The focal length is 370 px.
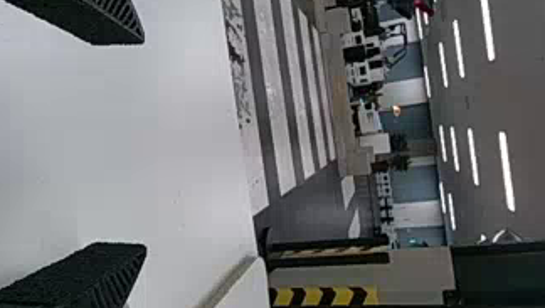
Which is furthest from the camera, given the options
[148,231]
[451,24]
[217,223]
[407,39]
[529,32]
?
[407,39]

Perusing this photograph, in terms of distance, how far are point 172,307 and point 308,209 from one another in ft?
12.42

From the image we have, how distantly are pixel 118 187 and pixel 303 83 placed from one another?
441.5 centimetres

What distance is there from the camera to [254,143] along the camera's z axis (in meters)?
2.80

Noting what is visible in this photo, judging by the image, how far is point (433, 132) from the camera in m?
10.51

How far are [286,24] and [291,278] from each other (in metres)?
2.88

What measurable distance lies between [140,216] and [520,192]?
6090 millimetres

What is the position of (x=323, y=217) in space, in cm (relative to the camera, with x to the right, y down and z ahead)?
(68.2, 84.8, 488.6)

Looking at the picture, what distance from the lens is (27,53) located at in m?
0.28

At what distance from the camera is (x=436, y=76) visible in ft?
32.14

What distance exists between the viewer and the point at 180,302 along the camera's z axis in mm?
424

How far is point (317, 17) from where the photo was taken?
6163mm

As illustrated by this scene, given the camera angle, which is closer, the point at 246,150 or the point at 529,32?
the point at 246,150

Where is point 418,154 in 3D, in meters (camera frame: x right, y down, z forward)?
(4.334, -0.003, 10.815)

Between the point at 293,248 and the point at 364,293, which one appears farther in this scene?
the point at 293,248

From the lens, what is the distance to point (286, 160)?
3.53 m

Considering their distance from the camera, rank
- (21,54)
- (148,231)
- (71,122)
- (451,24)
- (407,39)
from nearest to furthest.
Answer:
(21,54) → (71,122) → (148,231) → (451,24) → (407,39)

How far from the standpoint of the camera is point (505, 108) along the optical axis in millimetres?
5346

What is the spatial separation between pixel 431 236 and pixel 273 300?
370.07 inches

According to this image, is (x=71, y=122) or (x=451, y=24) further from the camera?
(x=451, y=24)

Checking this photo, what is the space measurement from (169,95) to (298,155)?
3549 mm

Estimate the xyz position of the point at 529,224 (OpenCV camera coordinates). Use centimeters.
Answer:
(358.1, 98.8, 504.2)

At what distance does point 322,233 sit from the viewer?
4627 millimetres
